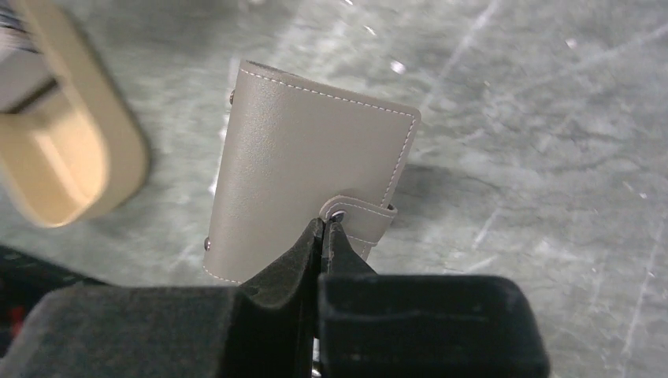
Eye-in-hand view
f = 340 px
the spot at pixel (61, 250) further from lens than the spot at pixel (594, 67) yes
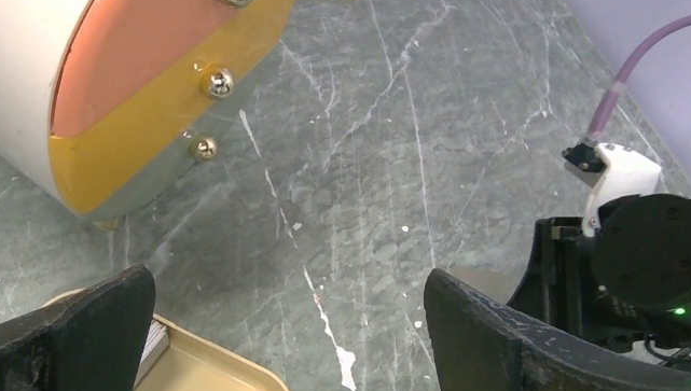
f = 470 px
the spot at pixel (553, 58) further from lens than the spot at pixel (381, 352) yes
